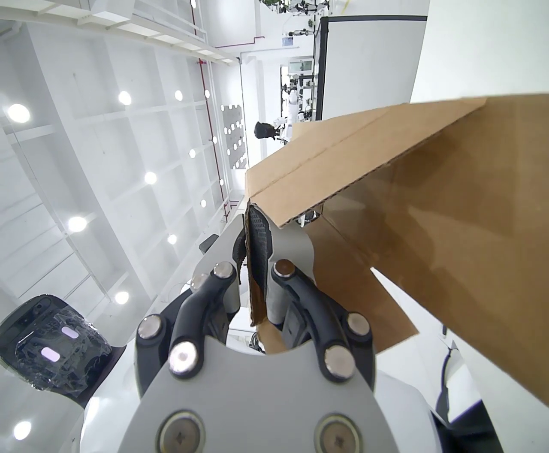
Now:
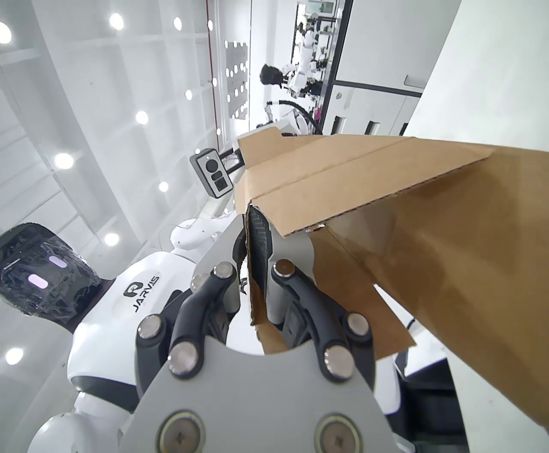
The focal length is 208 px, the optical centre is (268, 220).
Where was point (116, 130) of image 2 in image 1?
[126, 191]
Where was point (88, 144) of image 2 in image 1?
[101, 207]
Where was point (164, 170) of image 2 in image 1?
[172, 223]
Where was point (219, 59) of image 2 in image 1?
[217, 121]
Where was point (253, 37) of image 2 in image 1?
[245, 99]
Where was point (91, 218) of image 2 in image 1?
[102, 277]
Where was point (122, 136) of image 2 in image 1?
[132, 196]
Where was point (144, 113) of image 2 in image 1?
[153, 174]
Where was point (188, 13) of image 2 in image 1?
[187, 86]
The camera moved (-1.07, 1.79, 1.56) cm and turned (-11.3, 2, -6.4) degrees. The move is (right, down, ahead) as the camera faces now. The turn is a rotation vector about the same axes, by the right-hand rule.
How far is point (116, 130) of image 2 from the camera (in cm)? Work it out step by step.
Same point in image 1: (126, 191)
Lens distortion: too large to triangulate
Depth by eye ≈ 417.1 cm
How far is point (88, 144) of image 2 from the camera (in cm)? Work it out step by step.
Same point in image 1: (101, 207)
Lens distortion: too large to triangulate
Depth by eye ≈ 371.6 cm
